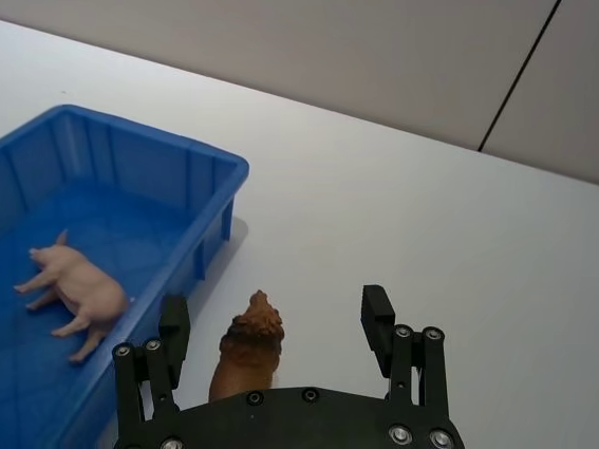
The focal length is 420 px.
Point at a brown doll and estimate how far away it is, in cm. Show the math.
Pixel: (249, 348)
Edges: (220, 342), (280, 356)
Span in pixels = √((280 - 220)² + (356 - 342)²) = 62 px
Actual span ≈ 3.4 cm
Depth = focal length · actual span / span in pixels = 420 · 3.4 / 62 = 23.0 cm
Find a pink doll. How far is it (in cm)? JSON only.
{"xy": [76, 288], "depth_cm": 26.6}
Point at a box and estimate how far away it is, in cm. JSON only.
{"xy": [203, 158], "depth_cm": 33.0}
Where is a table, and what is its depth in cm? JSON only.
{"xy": [403, 217], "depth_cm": 40.6}
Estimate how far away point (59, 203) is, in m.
0.360
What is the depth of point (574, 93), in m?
0.452
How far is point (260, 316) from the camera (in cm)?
22.3
